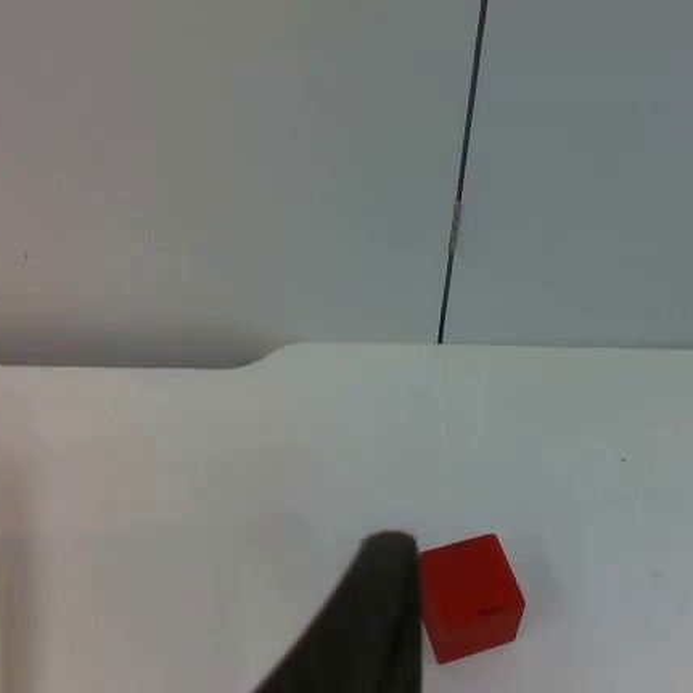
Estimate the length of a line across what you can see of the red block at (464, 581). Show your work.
True size ≈ 6.4 cm
Opposite edges: (452, 544), (486, 648)
Apparent size = √((486 - 452)² + (648 - 544)²) = 109 px
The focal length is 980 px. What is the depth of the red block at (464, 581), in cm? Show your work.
Distance from the camera = focal length × true size / apparent size = 980 × 6.4 / 109 = 57.5 cm
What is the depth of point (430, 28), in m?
0.56
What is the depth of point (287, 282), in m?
0.71
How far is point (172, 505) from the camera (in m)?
0.64
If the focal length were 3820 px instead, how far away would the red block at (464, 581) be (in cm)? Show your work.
Distance from the camera = focal length × true size / apparent size = 3820 × 6.4 / 109 = 224.3 cm
